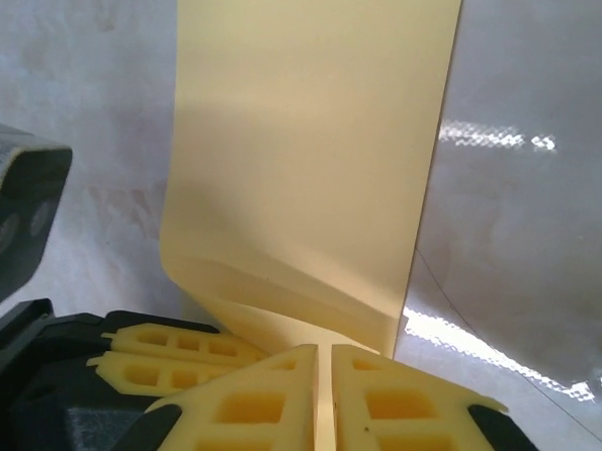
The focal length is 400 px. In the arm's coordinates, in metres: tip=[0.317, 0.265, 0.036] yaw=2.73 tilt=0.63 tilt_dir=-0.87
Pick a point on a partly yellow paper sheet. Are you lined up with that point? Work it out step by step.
Partly yellow paper sheet: at (314, 67)
Where the gripper would land if it went straight down: (376, 319)
Error right in the image ≈ -0.019 m
Error up in the image ≈ 0.071 m
Image right, in the arm's axes = (cos(yaw), sin(yaw)) = (cos(2.73), sin(2.73)) = (-0.916, 0.400)
Image up, in the arm's axes = (-sin(yaw), cos(yaw)) = (-0.400, -0.916)
Move = error right × image right + error up × image up = -0.019 × (-0.916, 0.400) + 0.071 × (-0.400, -0.916) = (-0.011, -0.073) m
Target = tip + move = (0.317, 0.265) + (-0.011, -0.073) = (0.306, 0.192) m
Distance to move = √((-0.011)² + (-0.073)²) = 0.074 m
Lined up (within 0.02 m)? 0.074 ≥ 0.02, so no
